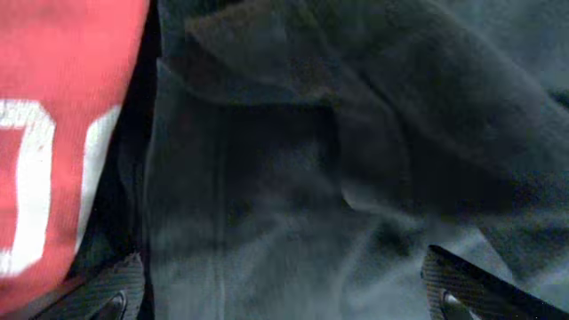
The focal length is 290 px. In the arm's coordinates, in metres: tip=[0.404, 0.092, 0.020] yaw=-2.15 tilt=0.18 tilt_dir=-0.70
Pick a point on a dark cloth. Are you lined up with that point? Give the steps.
Dark cloth: at (293, 178)
Going straight down, the gripper lands at: (282, 262)
Gap right in the picture ~ 0.004 m
Gap up in the picture ~ 0.027 m
Picture right, in the arm's axes = (cos(yaw), sin(yaw)) = (cos(-2.15), sin(-2.15)) = (-0.547, -0.837)
Picture up, in the arm's axes = (-sin(yaw), cos(yaw)) = (0.837, -0.547)
Move = gap right * picture right + gap up * picture up = 0.004 * (-0.547, -0.837) + 0.027 * (0.837, -0.547) = (0.020, -0.018) m
Goal = tip + move = (0.404, 0.092) + (0.020, -0.018) = (0.424, 0.074) m
Distance to move = sqrt(0.020**2 + (-0.018)**2) = 0.027 m
Lined up (within 0.02 m)? 0.027 >= 0.02, so no
